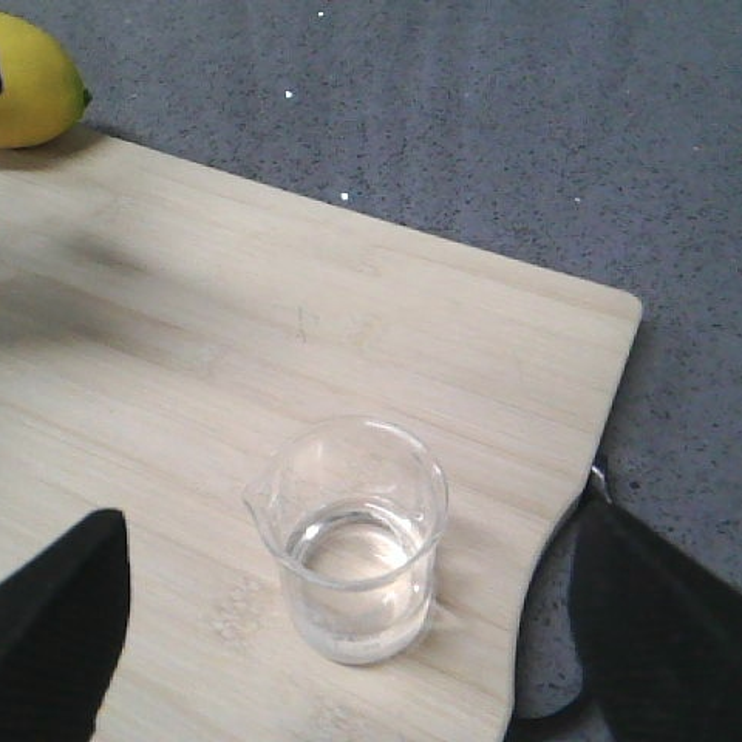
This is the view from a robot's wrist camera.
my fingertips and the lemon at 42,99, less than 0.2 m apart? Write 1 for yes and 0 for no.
0
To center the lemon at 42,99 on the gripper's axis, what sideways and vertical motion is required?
0.149 m left and 0.057 m up
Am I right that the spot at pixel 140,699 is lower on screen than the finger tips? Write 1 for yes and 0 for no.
1
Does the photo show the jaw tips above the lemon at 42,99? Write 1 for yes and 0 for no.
0
